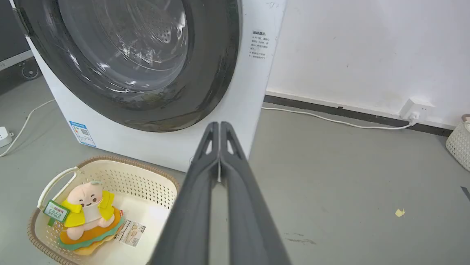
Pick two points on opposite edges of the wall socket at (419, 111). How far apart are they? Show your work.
Real size ≈ 12.1 cm
Opposite edges: (403, 106), (430, 115)
Size in pixels = √((430 - 403)² + (115 - 106)²) = 28 px
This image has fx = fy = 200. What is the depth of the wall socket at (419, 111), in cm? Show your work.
Depth = focal length × real size / size in pixels = 200 × 12.1 / 28 = 86.4 cm
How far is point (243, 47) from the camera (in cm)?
36.8
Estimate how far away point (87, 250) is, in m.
0.469
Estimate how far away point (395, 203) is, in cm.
65.0
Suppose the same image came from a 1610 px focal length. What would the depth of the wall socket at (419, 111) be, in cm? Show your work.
Depth = focal length × real size / size in pixels = 1610 × 12.1 / 28 = 695.8 cm
